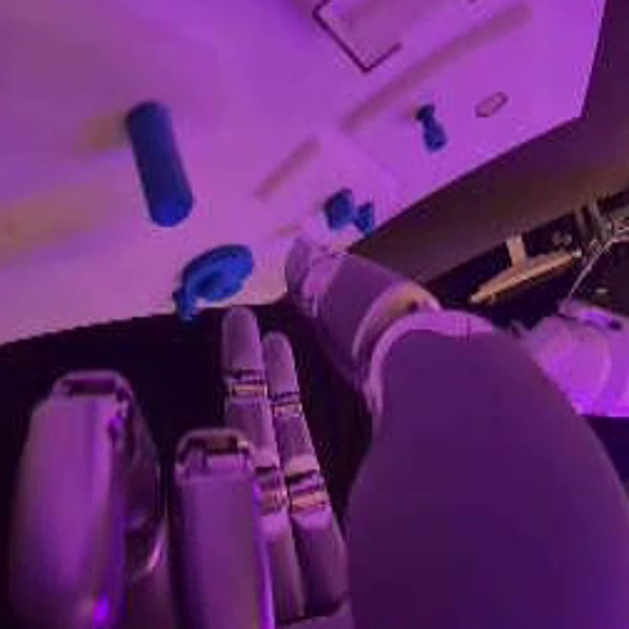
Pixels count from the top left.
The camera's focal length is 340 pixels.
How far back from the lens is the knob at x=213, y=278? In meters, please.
0.273 meters
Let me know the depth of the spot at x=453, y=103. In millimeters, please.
188 millimeters
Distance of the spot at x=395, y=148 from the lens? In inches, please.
8.6 inches
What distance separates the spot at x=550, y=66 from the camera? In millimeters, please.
172 millimeters
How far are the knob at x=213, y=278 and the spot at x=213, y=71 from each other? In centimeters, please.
16.2 centimeters
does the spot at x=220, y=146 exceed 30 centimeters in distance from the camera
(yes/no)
no
